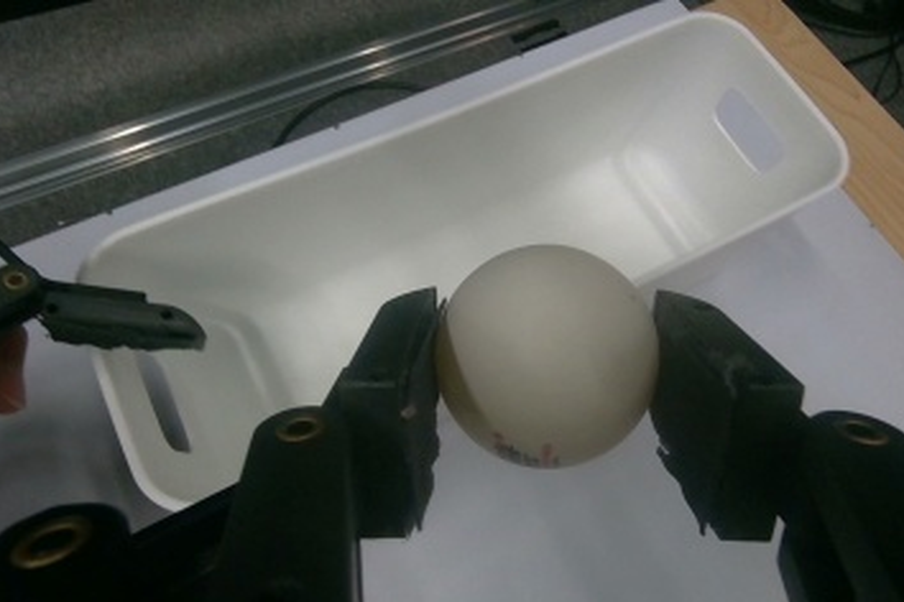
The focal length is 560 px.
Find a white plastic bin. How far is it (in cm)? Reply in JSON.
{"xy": [626, 146], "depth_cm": 31.2}
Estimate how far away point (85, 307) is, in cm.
15.2
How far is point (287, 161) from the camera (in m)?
0.308
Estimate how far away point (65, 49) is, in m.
1.134
